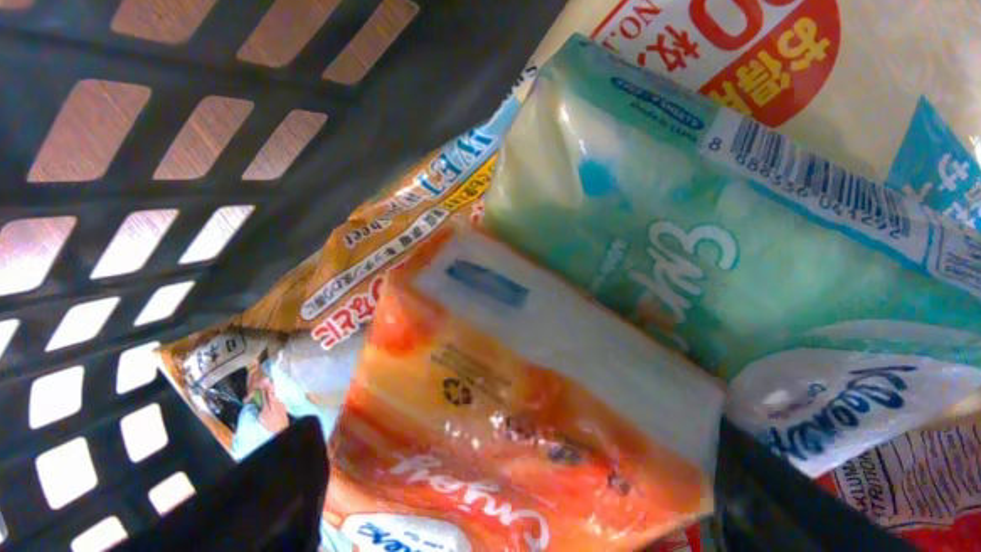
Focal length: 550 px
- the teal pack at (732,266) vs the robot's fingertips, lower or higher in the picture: higher
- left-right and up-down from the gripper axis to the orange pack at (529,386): right: 0 inches / up: 1 inch
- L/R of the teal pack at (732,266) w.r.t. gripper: right
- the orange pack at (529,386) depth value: 3 inches
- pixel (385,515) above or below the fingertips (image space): below
